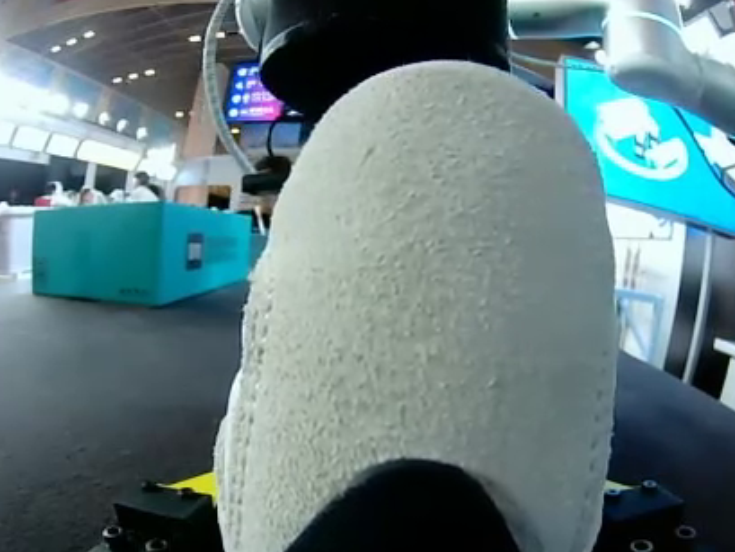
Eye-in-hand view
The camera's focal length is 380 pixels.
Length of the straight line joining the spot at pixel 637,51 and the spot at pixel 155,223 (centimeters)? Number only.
65.3

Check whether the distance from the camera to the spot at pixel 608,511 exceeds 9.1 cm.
No.

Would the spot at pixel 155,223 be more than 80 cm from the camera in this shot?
No.

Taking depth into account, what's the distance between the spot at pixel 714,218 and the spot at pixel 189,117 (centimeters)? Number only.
742.9

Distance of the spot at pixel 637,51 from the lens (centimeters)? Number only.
32.8

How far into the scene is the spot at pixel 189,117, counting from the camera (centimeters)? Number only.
610.5

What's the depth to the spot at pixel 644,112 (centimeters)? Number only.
129.5

